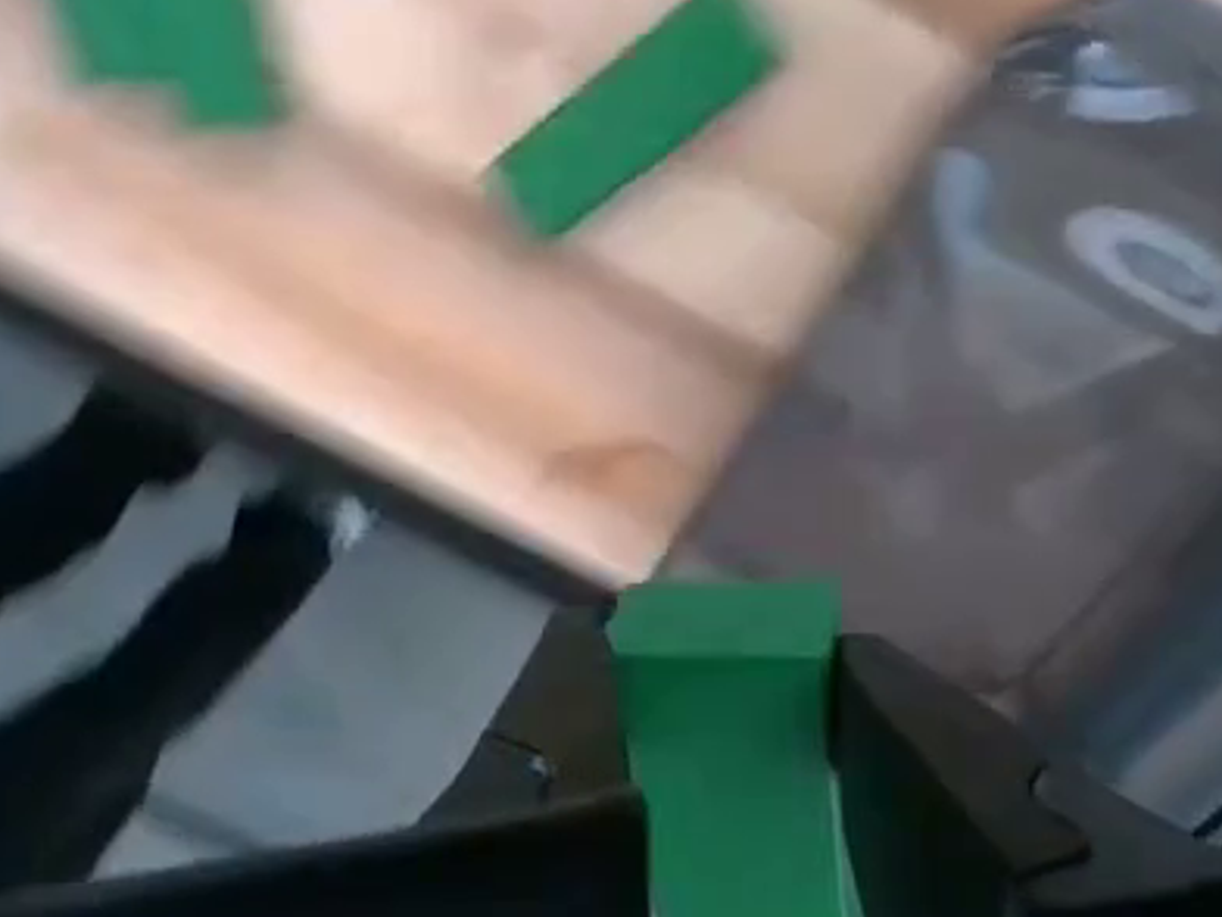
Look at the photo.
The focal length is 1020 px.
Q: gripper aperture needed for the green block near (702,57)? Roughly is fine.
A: 24 millimetres
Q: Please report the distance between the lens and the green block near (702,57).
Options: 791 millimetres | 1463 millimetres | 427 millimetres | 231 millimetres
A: 231 millimetres
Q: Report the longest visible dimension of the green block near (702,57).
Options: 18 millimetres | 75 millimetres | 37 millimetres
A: 75 millimetres
